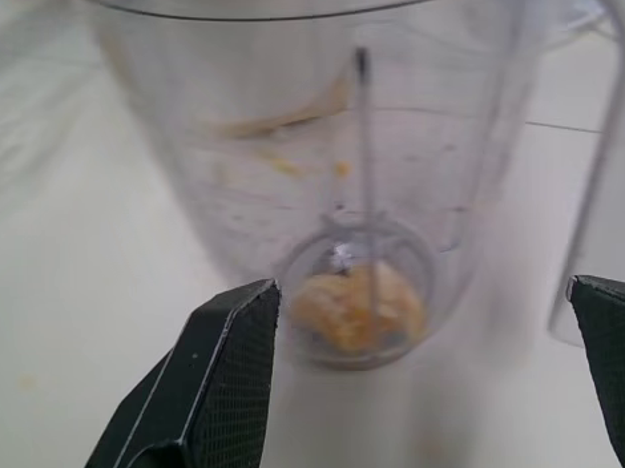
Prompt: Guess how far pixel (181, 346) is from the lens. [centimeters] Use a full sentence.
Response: Pixel (181, 346) sits 7.1 cm from the camera.

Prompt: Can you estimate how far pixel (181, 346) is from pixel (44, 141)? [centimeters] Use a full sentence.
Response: The straight-line distance between pixel (44, 141) and pixel (181, 346) is 36.8 cm.

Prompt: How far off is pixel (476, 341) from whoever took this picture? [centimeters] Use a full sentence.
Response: From where the picture was taken, pixel (476, 341) is about 21.7 cm away.

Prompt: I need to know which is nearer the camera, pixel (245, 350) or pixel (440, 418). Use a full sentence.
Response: In the depth comparison of pixel (245, 350) and pixel (440, 418), the closer one is pixel (245, 350).

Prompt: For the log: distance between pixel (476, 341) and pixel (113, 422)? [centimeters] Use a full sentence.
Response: The distance from pixel (476, 341) to pixel (113, 422) is 18.4 cm.

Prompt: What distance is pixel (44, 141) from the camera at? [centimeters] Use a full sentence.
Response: The camera's distance to pixel (44, 141) comes out to 38.6 cm.

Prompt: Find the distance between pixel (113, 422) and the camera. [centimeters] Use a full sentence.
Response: The depth at pixel (113, 422) is 6.1 cm.

